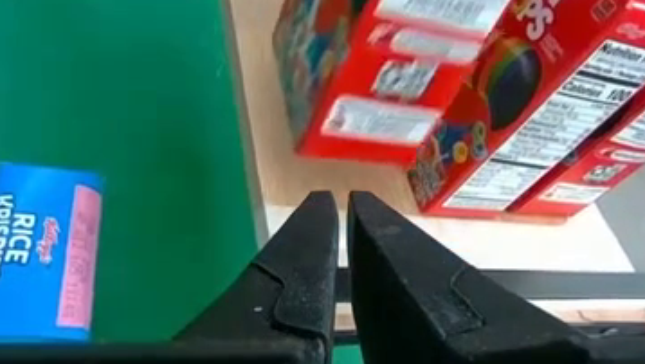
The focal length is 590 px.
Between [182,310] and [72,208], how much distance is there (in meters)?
0.146

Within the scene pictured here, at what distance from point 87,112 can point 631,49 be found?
0.329m

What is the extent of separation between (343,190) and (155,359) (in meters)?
0.212

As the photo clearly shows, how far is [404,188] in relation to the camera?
0.263m

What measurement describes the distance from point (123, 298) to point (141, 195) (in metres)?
0.071

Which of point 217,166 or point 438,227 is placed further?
point 217,166

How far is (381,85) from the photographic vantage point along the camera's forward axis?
0.176m

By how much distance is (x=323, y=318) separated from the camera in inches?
2.61

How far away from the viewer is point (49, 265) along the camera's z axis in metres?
0.197

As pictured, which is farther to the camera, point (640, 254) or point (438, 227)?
point (640, 254)

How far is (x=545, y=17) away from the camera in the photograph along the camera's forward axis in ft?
0.671

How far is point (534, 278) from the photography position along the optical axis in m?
0.215

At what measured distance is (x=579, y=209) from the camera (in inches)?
11.45

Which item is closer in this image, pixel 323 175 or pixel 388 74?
pixel 388 74

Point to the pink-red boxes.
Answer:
(591, 72)

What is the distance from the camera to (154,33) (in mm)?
466

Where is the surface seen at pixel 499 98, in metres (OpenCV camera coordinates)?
(0.066, -0.032, 0.221)

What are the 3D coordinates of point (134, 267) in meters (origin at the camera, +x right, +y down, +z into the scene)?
(-0.110, 0.049, 0.345)
